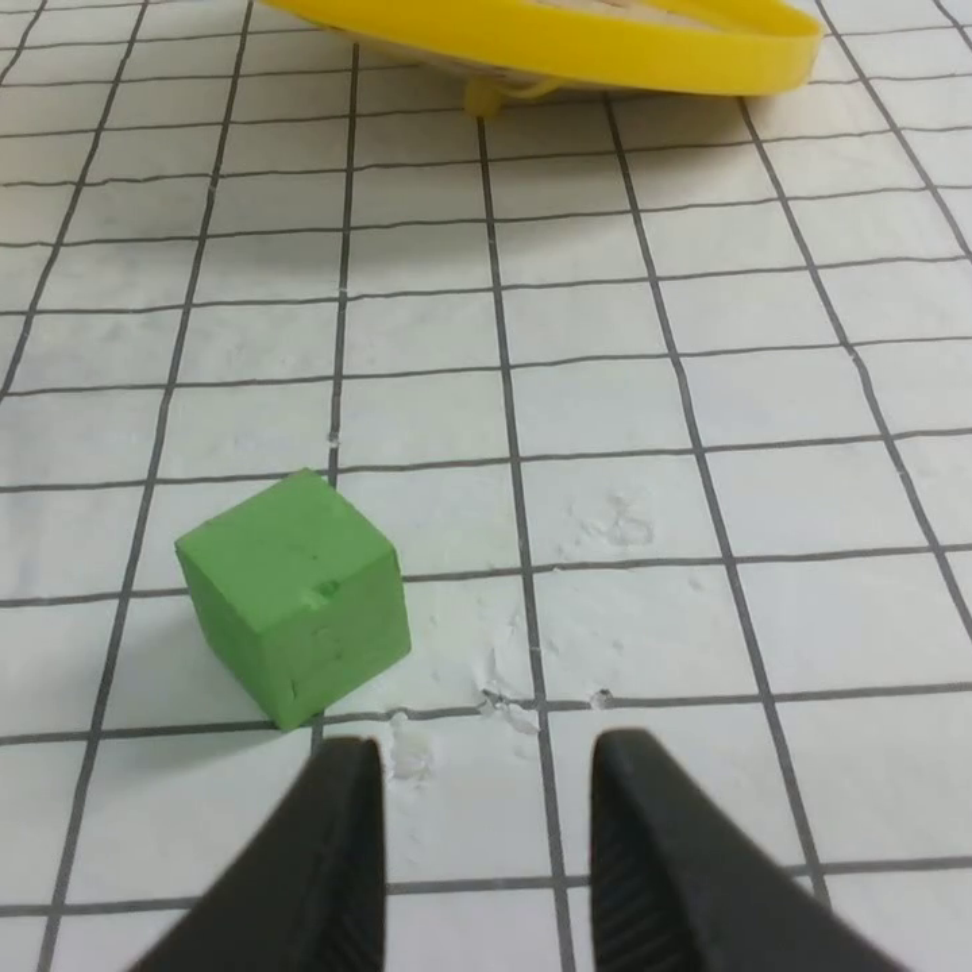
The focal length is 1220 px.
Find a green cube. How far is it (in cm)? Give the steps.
Pixel: (294, 594)
Edge pixels: (242, 501), (358, 687)
Size in the image = sqrt((358 - 242)^2 + (687 - 501)^2) = 219 px
Physical size: about 4.8 cm
Depth = focal length * physical size / size in the image = 1220 * 4.8 / 219 = 26.7 cm
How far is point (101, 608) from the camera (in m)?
0.294
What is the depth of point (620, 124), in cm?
45.0
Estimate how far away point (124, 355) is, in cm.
36.9
